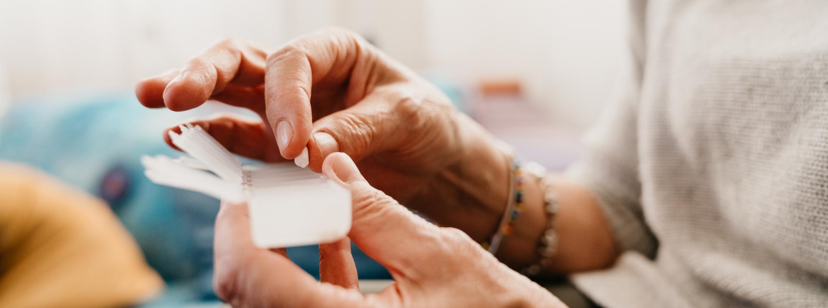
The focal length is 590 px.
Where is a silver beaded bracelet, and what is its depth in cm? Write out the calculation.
Position in the image: (550, 228)
Edges: (540, 272), (545, 168)
Span in pixels = sqrt((545 - 540)^2 + (272 - 168)^2) = 104 px
Physical span ≈ 5.4 cm
Depth = focal length * physical span / span in pixels = 590 * 5.4 / 104 = 30.6 cm
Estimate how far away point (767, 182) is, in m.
0.227
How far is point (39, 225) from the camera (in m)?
0.401
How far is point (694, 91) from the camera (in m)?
0.258
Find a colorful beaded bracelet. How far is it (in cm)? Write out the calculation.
Position in the image: (509, 208)
Edges: (494, 253), (519, 161)
Span in pixels = sqrt((519 - 494)^2 + (253 - 161)^2) = 95 px
Physical span ≈ 4.7 cm
Depth = focal length * physical span / span in pixels = 590 * 4.7 / 95 = 29.2 cm
